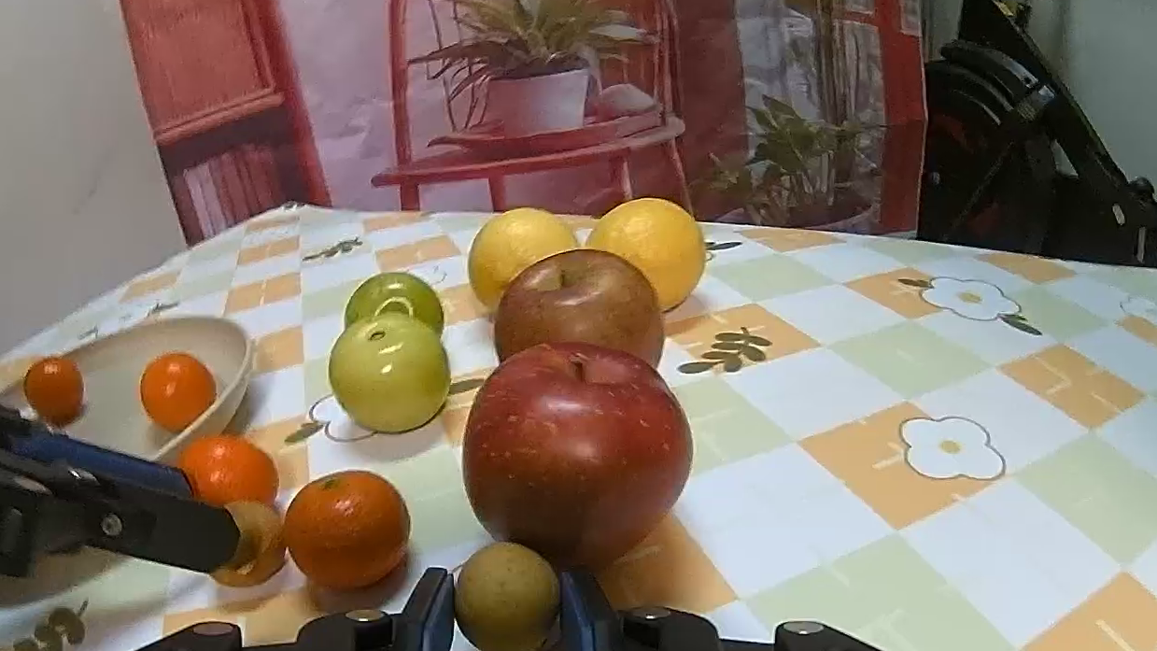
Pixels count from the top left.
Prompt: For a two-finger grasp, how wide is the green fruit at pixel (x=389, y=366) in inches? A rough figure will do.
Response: 2

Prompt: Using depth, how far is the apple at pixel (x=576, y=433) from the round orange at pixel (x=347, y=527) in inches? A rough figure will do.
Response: 3

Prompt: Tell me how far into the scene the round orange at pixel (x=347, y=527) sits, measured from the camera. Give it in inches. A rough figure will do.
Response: 8

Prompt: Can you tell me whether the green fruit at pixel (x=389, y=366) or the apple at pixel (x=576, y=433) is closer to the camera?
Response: apple

